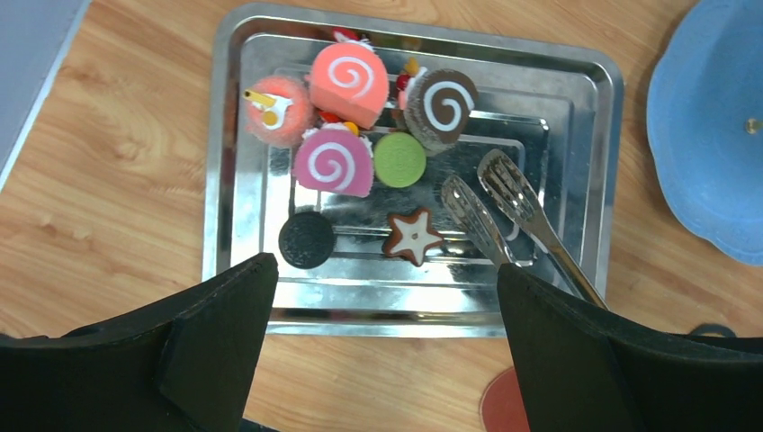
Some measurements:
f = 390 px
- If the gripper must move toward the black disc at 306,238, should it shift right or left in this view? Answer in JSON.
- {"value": "left"}
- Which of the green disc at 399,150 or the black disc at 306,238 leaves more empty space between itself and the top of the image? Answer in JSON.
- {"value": "the black disc"}
